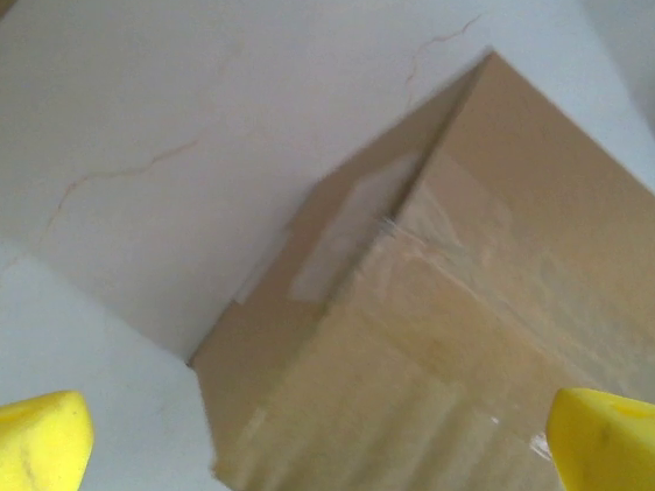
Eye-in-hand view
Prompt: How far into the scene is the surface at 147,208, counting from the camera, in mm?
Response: 251

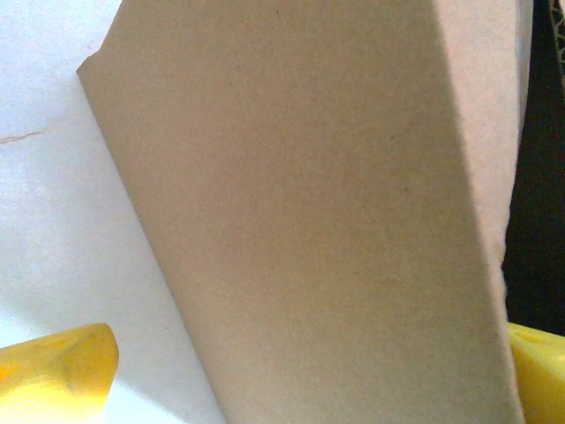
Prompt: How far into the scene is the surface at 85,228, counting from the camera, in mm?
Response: 155

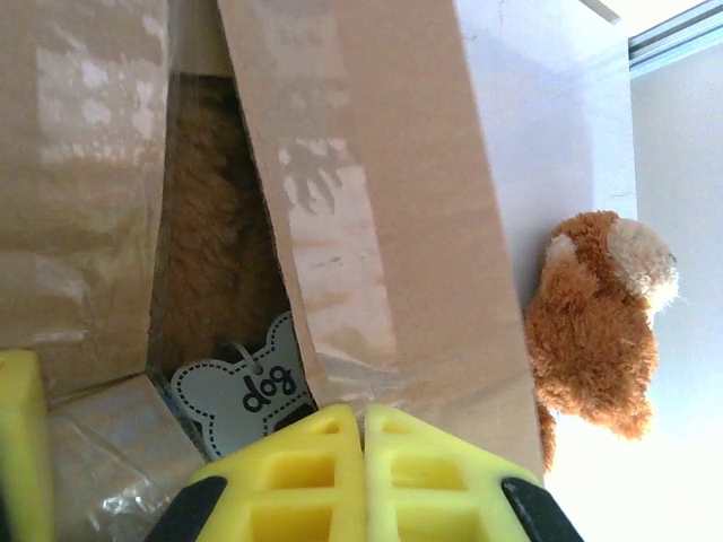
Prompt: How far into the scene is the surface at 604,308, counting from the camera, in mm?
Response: 331

